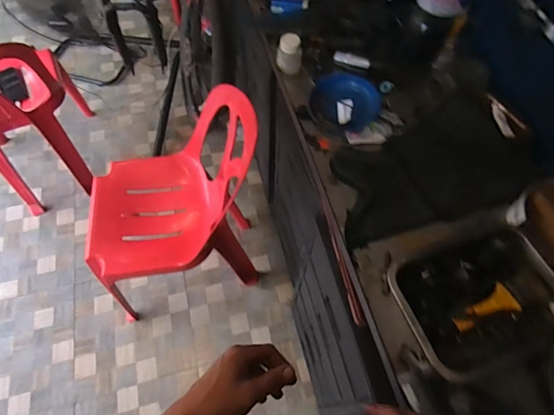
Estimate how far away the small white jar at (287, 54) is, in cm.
82.9
